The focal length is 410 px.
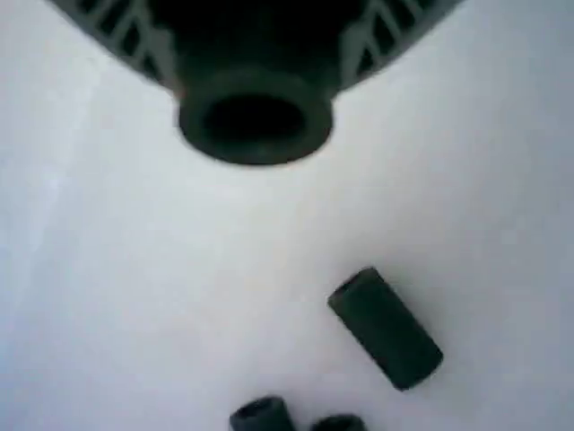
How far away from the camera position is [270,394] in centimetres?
26.0

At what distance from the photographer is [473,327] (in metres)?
0.276

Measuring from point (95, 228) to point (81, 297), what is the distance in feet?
0.150

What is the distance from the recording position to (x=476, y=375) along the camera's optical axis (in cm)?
26.9

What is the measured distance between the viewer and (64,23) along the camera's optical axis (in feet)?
1.004

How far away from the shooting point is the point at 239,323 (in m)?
0.268

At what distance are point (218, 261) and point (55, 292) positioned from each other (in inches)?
4.19

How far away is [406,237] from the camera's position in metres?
0.285

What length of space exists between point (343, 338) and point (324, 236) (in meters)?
0.069

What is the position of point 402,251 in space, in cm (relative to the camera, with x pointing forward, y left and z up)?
(28.3, -8.4, -3.0)

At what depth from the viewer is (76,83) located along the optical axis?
297 millimetres

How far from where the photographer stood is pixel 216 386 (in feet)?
0.851

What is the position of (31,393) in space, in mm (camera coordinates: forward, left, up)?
(253, 155, -115)

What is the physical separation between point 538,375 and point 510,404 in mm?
27
